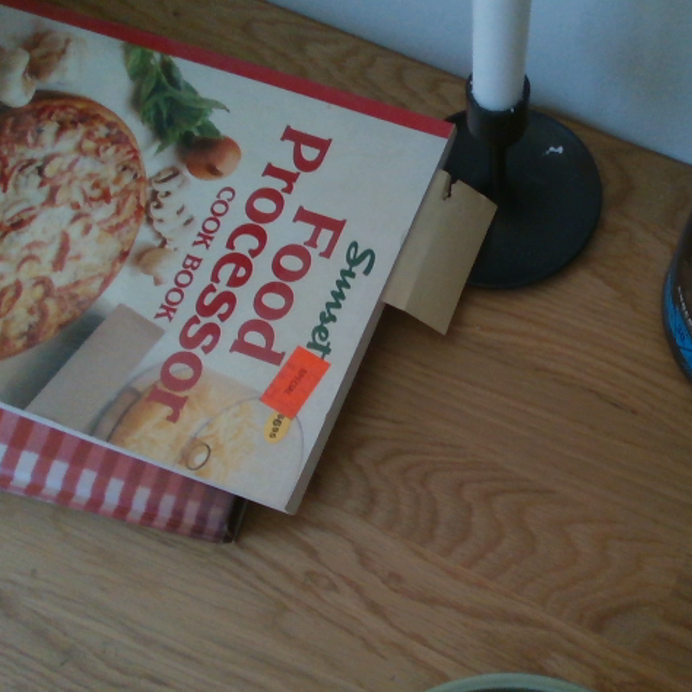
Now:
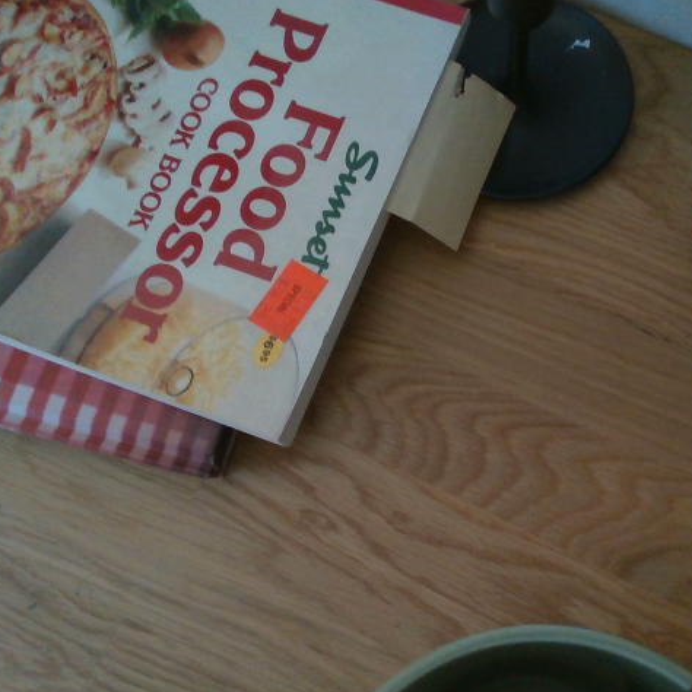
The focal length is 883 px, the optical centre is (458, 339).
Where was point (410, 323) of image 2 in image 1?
[404, 400]
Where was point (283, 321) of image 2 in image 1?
[290, 401]
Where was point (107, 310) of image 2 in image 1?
[135, 393]
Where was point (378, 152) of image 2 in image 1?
[375, 250]
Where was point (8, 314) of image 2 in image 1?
[46, 398]
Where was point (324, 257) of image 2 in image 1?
[327, 343]
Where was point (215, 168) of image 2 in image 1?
[231, 266]
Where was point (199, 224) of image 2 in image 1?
[217, 315]
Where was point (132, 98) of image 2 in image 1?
[159, 205]
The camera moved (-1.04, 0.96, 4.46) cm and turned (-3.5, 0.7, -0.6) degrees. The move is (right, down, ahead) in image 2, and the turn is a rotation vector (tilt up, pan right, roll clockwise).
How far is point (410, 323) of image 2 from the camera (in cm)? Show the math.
Match in image 1: (404, 400)
Lens distortion: small
Without the rotation = (404, 400) rotated by (3.5, -0.7, 0.6) degrees = (393, 345)
Parallax in y = 345 - 323 = 22 px
Pixels from centre = 345 - 339 = 6 px
Depth = (focal length * move down - pixels from centre * move ahead) / parallax = (883 * 0.96 - 6 * 4.46) / 22 = (847.68 - 26.76) / 22 = 820.92 / 22 = 37.3 cm
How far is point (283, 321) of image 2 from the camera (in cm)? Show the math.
Match in image 1: (290, 401)
Lens distortion: small
Without the rotation = (290, 401) rotated by (3.5, -0.7, 0.6) degrees = (279, 345)
Parallax in y = 345 - 321 = 24 px
Pixels from centre = 345 - 339 = 6 px
Depth = (focal length * move down - pixels from centre * move ahead) / parallax = (883 * 0.96 - 6 * 4.46) / 24 = (847.68 - 26.76) / 24 = 820.92 / 24 = 34.2 cm
